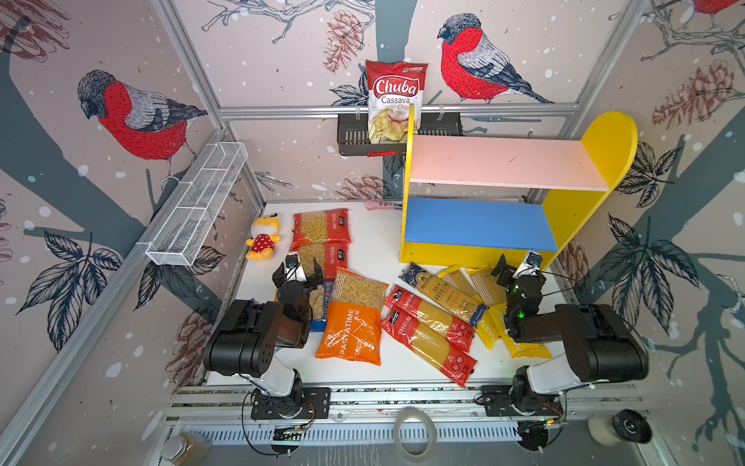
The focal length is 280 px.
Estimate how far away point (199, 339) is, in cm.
86.7
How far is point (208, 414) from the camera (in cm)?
74.3
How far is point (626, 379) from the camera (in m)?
0.45
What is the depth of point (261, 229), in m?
1.05
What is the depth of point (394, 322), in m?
0.86
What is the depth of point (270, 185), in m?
1.22
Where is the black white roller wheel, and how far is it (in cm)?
(625, 423), 62.2 cm
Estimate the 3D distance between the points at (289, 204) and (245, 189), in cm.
18.5
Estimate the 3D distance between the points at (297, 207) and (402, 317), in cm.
66.8
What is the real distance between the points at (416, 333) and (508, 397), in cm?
28.1
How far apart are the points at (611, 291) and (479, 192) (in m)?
0.60
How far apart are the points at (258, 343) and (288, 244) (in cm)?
63.8
